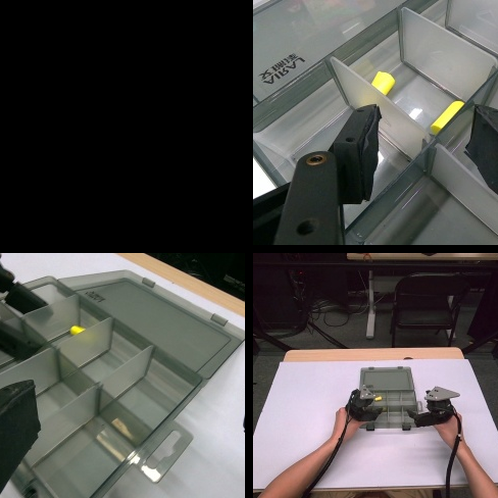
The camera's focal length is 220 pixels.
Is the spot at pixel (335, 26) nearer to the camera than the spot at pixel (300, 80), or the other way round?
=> Closer: the spot at pixel (300, 80)
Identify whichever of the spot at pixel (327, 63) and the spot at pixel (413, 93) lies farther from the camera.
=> That would be the spot at pixel (413, 93).
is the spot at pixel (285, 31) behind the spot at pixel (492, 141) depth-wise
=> Yes
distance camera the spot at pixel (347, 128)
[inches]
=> It's about 2.8 inches away.
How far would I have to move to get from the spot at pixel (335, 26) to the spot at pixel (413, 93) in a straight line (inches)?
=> Just about 3.6 inches.
